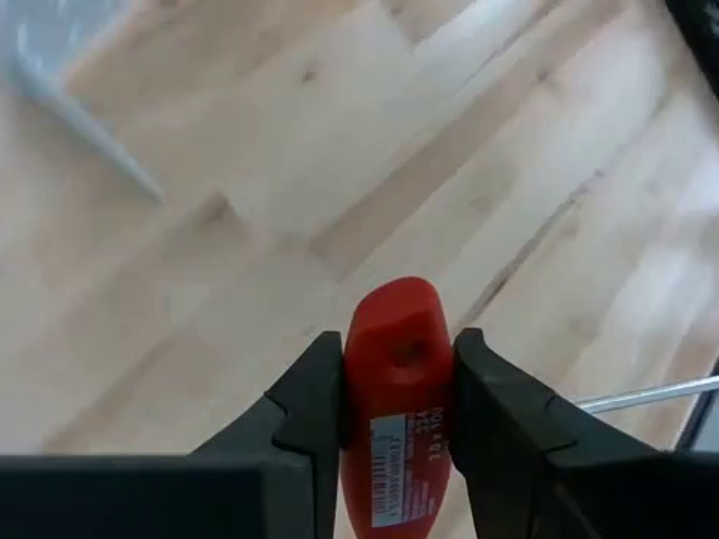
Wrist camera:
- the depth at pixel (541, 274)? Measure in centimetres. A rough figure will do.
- about 38 centimetres
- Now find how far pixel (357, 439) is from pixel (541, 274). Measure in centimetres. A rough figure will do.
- about 32 centimetres
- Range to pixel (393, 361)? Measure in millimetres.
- about 86 millimetres
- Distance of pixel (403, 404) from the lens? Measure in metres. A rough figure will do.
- about 0.09 metres
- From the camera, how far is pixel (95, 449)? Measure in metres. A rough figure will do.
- about 0.23 metres
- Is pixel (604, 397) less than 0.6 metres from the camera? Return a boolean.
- true
